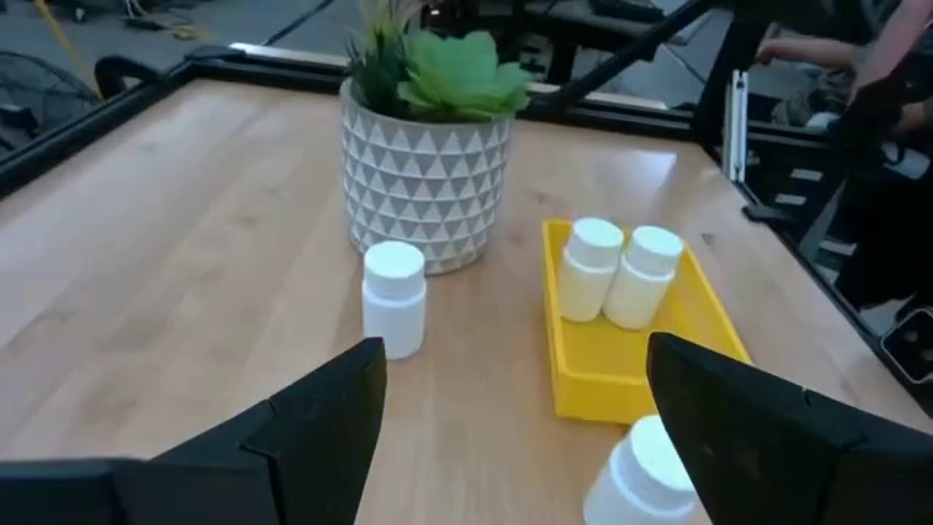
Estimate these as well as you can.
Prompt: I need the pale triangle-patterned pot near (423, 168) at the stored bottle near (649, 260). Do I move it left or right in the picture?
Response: Right

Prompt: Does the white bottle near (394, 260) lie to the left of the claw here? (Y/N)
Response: Y

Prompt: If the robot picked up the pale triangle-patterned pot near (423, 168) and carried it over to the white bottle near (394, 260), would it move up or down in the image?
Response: Down

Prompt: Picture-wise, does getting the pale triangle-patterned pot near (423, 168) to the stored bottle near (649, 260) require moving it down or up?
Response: Down

